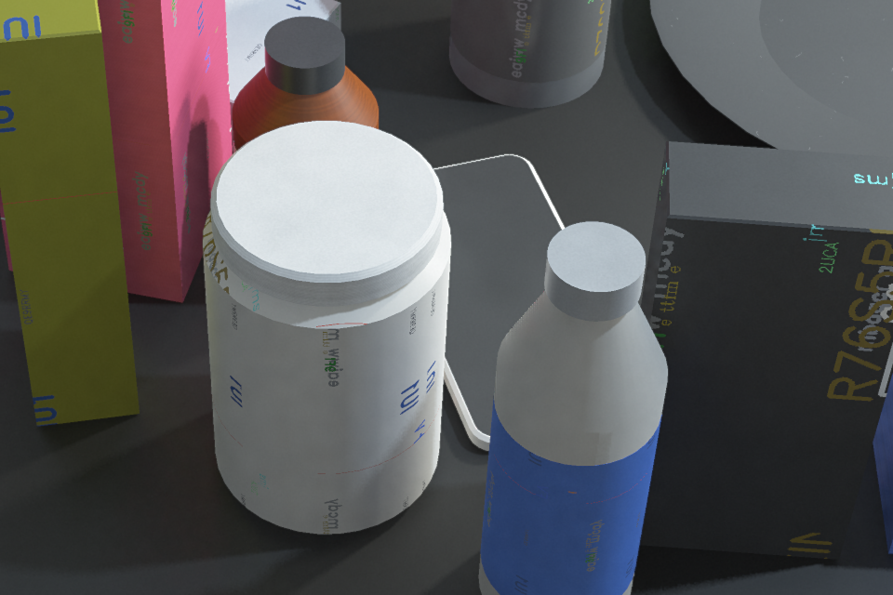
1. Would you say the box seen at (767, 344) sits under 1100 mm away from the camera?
Yes.
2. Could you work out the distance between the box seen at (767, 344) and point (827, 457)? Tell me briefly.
~62 mm
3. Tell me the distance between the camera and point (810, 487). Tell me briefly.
Depth: 756 mm.
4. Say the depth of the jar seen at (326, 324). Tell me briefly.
Depth: 698 mm.
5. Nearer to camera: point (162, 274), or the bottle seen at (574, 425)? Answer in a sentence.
The bottle seen at (574, 425) sits closer.
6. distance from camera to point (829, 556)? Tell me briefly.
About 784 mm from the camera.
